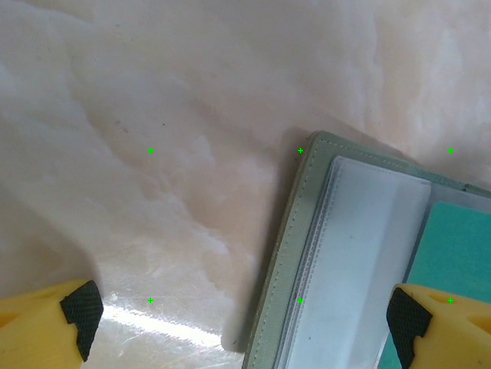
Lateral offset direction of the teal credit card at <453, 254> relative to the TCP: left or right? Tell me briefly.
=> The teal credit card at <453, 254>? right.
